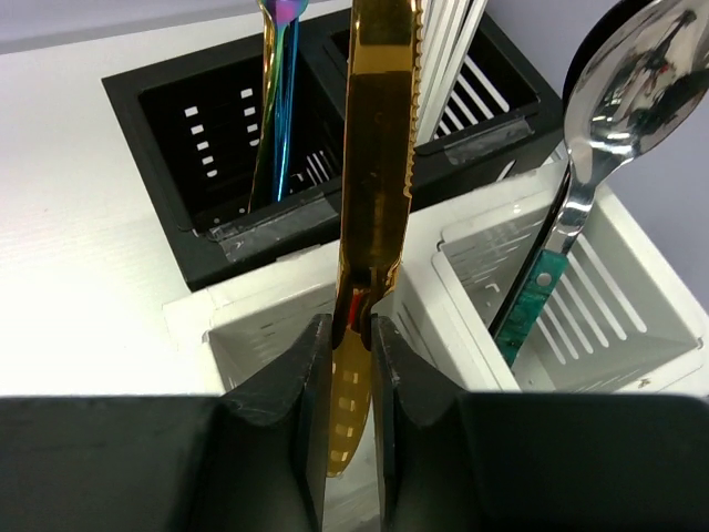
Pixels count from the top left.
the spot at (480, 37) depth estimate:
0.220 m
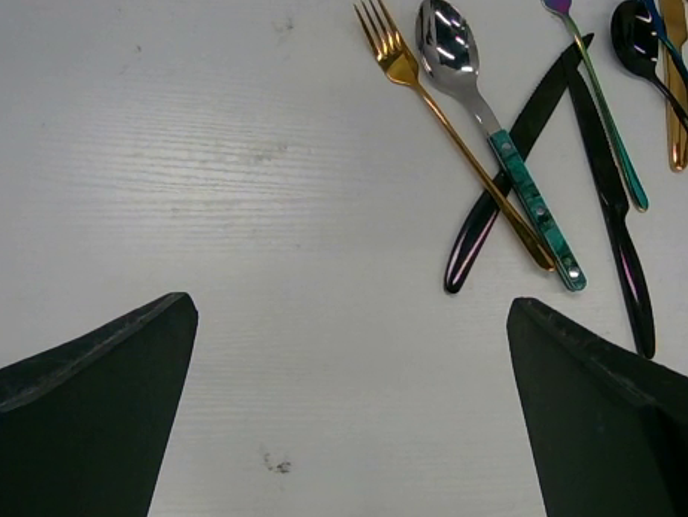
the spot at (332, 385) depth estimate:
0.348 m
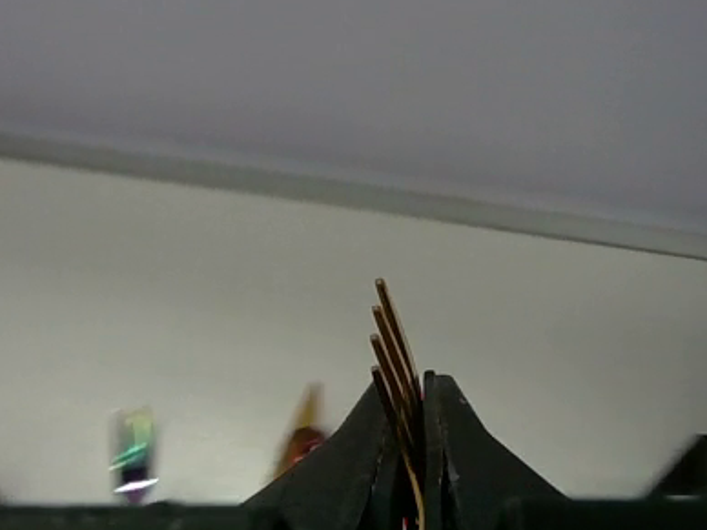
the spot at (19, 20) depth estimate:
0.551 m
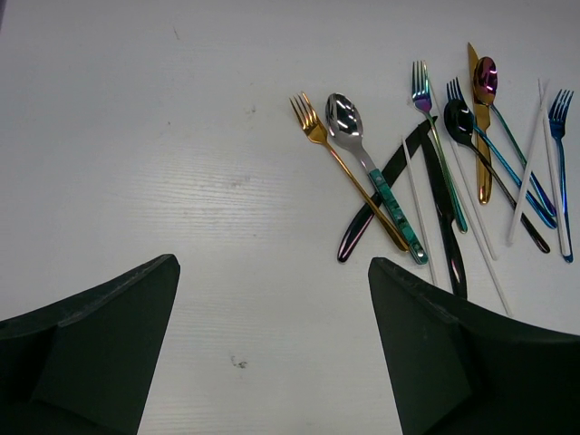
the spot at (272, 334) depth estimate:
0.352 m
